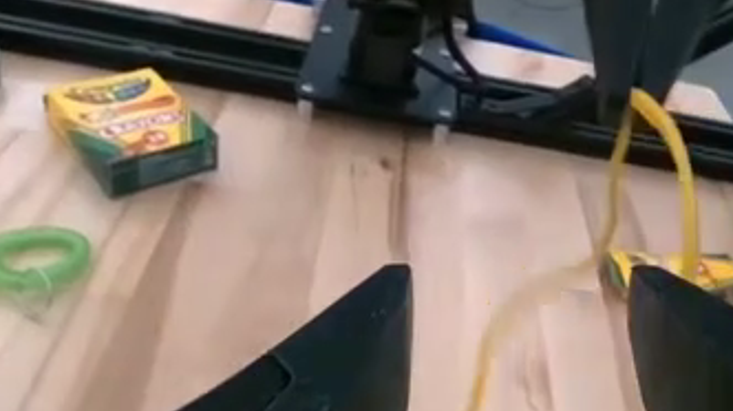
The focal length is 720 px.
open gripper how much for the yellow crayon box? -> 7.5 cm.
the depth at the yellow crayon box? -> 44.6 cm.
